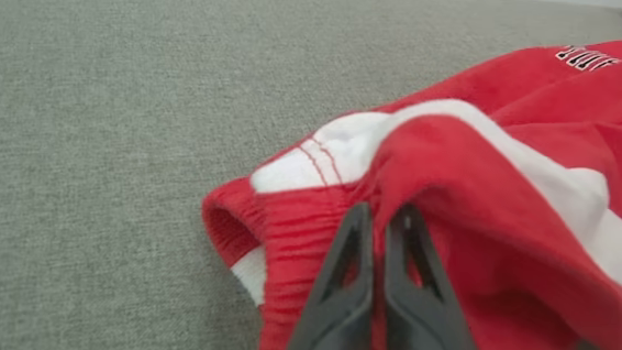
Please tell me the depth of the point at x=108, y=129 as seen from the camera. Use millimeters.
209
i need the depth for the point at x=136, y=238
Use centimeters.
17.3
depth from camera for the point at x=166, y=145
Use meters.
0.206
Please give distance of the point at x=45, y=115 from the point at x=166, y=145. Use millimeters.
48
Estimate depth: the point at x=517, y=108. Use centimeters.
19.7
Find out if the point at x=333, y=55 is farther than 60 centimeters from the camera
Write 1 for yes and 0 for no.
0
